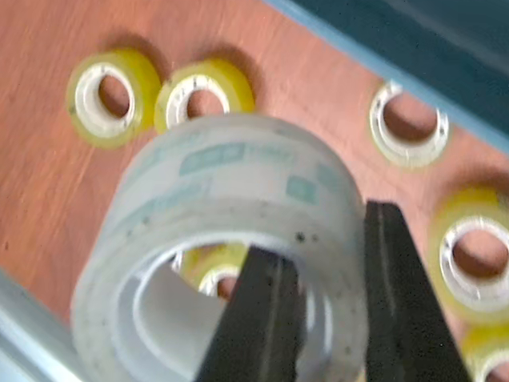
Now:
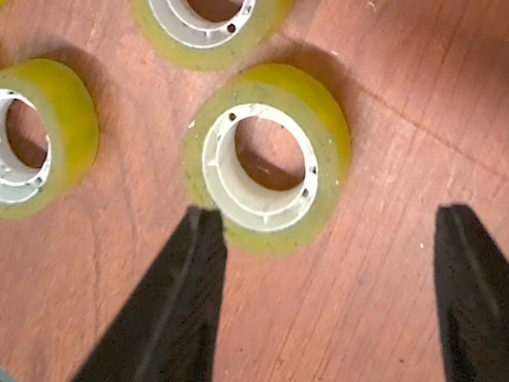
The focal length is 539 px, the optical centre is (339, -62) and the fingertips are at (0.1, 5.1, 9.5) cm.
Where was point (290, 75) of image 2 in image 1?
out of view
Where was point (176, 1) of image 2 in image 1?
[454, 264]
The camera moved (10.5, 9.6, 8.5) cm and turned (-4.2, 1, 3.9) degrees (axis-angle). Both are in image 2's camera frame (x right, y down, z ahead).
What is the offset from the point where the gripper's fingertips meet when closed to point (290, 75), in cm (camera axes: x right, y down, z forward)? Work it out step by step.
Same point in image 1: out of view, so can't triangulate
Depth by eye: about 16.2 cm
Right of the camera: about -1.5 cm
Down from the camera: about 3.8 cm
Offset = (right, down, depth) - fingertips = (-1.5, 3.8, 16.2) - (0.1, 5.1, 9.5) = (-1.6, -1.3, 6.7) cm
Between the fingers? no
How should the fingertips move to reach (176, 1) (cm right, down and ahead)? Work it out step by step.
Same point in image 1: (454, 264)
Lens distortion: small
With the camera's turn undone = (454, 264) rotated by (4.2, -1, -3.9) degrees = (460, 203)
Shift in x = 460 - 176 = 284 px
Pixels from centre = 460 - 339 = 121 px
Depth = (focal length * move right - pixels from centre * move ahead) / shift = (539 * 10.5 - 121 * 8.5) / 284 = (5659.5 - 1028.5) / 284 = 4631 / 284 = 16.3 cm
Right of the camera = (x - centre x) * depth / focal length = (176 - 339) * 16.3 / 539 = -4.9 cm
Down from the camera = (y - centre y) * depth / focal length = (1 - (-62)) * 16.3 / 539 = 1.9 cm
Offset = (right, down, depth) - fingertips = (-4.9, 1.9, 16.3) - (0.1, 5.1, 9.5) = (-5.0, -3.2, 6.8) cm
Between the fingers? no
